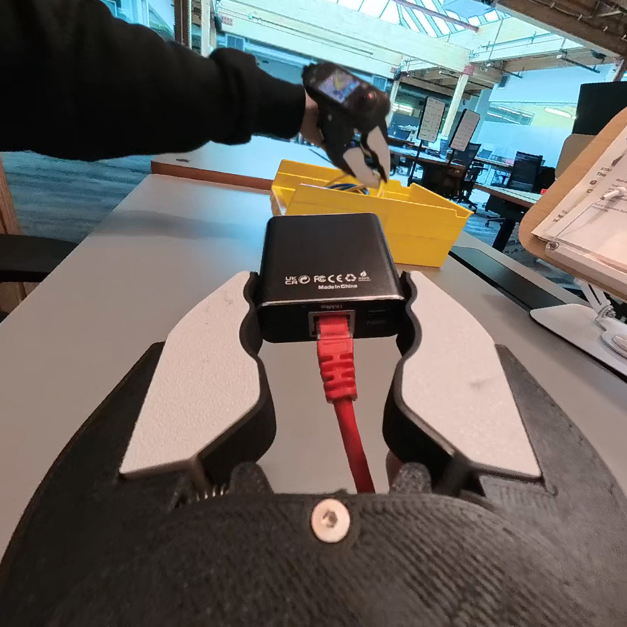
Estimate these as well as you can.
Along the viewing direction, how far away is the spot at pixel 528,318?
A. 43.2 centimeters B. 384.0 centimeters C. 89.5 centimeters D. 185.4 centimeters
A

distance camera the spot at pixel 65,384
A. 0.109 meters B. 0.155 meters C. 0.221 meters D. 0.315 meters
C

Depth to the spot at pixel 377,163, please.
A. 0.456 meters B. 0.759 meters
A

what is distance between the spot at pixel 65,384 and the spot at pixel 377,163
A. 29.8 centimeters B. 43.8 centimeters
B

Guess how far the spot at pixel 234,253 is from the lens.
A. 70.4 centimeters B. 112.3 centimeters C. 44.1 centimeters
C

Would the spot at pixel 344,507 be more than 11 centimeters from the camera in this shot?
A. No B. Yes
A

